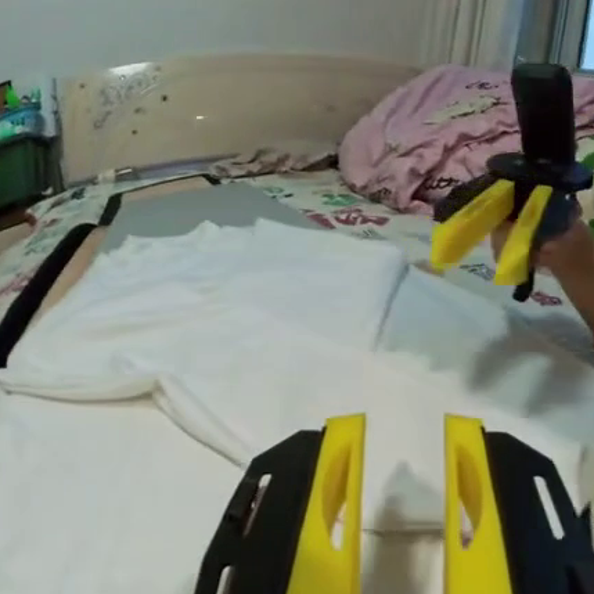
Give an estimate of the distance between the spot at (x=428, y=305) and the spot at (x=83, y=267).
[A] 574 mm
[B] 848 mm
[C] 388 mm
B
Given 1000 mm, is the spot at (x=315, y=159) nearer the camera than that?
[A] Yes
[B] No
B
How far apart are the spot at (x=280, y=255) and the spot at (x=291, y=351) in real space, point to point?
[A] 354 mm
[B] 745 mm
A
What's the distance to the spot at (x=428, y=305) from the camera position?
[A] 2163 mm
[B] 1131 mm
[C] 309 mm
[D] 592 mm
D
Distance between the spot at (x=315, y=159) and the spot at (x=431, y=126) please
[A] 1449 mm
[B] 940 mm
B
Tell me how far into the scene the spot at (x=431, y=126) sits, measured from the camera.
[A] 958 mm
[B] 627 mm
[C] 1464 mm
C
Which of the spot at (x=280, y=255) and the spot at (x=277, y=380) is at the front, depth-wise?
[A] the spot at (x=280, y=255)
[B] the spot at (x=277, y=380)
B
